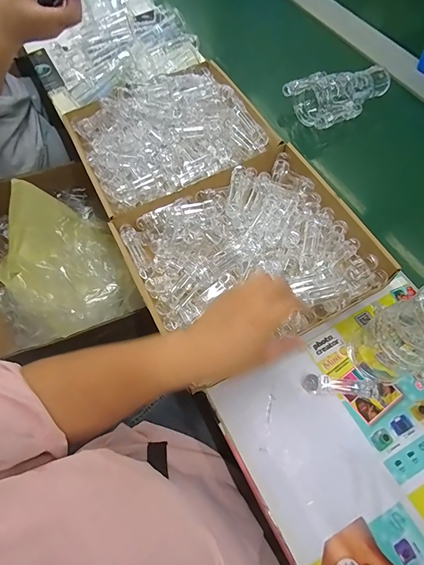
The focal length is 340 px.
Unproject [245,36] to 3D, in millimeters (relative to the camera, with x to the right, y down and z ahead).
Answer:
(145, -1051, 1464)

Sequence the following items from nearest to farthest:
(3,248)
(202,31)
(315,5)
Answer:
(3,248) → (315,5) → (202,31)

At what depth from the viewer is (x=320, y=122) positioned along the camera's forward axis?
63.1 centimetres

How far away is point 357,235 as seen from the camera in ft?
1.61

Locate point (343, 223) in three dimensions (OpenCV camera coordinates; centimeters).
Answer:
(18.9, -8.5, 49.3)

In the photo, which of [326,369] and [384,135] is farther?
[384,135]

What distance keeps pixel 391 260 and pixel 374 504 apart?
29.2cm

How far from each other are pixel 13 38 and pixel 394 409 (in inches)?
30.88

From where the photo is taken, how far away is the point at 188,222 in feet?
1.58

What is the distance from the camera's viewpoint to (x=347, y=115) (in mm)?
631

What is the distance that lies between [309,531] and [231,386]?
175 mm

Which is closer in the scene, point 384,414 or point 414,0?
point 384,414

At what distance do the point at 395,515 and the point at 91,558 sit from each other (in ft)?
1.09

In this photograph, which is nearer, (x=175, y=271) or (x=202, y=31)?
(x=175, y=271)

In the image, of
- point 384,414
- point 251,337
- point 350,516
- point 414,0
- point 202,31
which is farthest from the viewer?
point 202,31

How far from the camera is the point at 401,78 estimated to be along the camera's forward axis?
772 millimetres

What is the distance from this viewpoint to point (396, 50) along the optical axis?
779mm

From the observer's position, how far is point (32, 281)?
2.549 feet

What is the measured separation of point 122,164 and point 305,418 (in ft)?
1.52

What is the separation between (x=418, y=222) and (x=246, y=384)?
0.73 meters

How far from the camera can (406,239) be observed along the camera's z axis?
92.7 cm

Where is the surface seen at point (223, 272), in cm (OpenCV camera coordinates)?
(1.5, -1.4, 44.4)

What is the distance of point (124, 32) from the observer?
2.300 feet
